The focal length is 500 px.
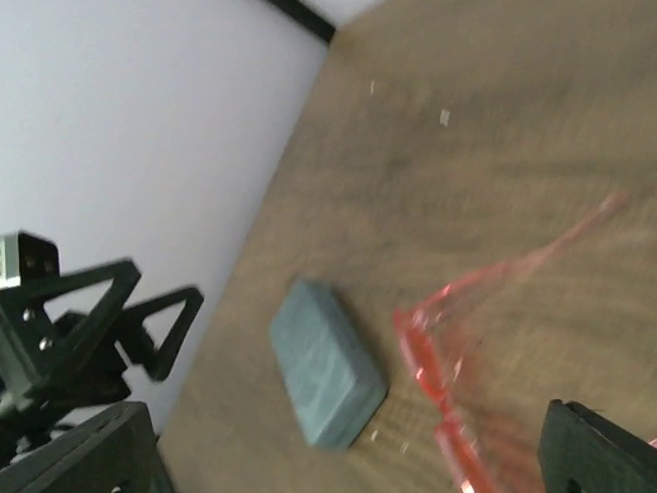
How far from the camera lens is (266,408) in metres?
0.50

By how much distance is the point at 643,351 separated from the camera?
0.22 metres

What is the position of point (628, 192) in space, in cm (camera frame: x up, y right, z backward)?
(2.9, 16.2, -26.1)

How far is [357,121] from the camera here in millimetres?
600

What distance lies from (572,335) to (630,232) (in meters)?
0.06

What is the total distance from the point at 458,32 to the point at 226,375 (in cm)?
47.0

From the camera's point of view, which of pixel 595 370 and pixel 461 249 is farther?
pixel 461 249

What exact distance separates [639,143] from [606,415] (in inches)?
5.82

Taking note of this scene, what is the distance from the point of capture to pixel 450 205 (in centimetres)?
38.3

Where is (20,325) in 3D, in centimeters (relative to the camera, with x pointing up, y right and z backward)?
(-4.5, -17.7, -28.6)

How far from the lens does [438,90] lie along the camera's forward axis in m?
0.47

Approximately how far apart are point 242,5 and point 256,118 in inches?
7.12

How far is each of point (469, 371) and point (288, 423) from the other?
21.3 cm

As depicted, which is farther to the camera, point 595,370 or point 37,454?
point 595,370

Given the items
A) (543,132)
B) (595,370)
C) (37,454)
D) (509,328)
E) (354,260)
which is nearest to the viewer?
(37,454)

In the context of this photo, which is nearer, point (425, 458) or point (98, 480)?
point (98, 480)

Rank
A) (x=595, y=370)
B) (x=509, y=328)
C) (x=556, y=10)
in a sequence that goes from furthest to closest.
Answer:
(x=556, y=10) → (x=509, y=328) → (x=595, y=370)

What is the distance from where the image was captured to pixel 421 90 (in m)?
0.50

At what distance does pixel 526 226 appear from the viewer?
0.31 m

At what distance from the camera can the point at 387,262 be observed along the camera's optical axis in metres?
0.42

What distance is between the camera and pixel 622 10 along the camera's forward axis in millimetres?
316

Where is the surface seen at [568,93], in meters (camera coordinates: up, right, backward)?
(0.103, 0.161, -0.326)

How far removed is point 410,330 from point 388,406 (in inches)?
2.21
